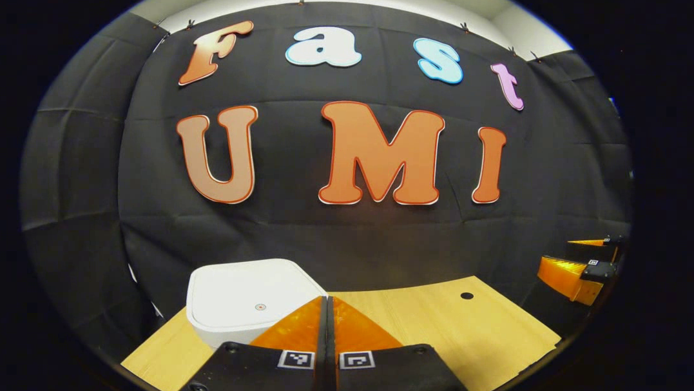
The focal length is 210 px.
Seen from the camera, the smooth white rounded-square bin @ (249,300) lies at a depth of 25.0 centimetres.
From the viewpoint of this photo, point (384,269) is 70.0 centimetres away.
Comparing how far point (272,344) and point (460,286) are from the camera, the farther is point (460,286).
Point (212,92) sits 48.3 centimetres from the camera.
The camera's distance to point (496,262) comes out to 75.4 centimetres.
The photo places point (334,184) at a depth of 57.4 centimetres.
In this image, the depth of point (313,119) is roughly 53.2 centimetres.
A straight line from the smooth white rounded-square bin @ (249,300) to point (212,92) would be 67.2 centimetres long.
